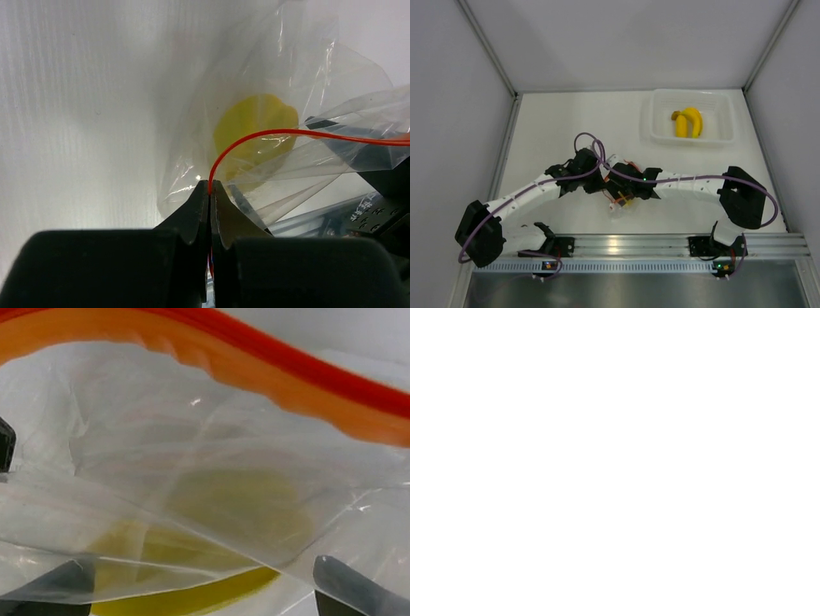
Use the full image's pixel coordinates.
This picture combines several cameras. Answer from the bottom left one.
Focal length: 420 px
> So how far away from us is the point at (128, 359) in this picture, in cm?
18.2 centimeters
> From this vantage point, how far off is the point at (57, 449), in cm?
18.5 centimeters
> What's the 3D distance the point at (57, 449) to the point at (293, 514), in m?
0.110 meters
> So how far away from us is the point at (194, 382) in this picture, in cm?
18.4 centimeters
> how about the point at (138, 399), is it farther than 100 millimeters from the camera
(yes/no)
yes
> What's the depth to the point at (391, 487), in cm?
19.5 centimeters
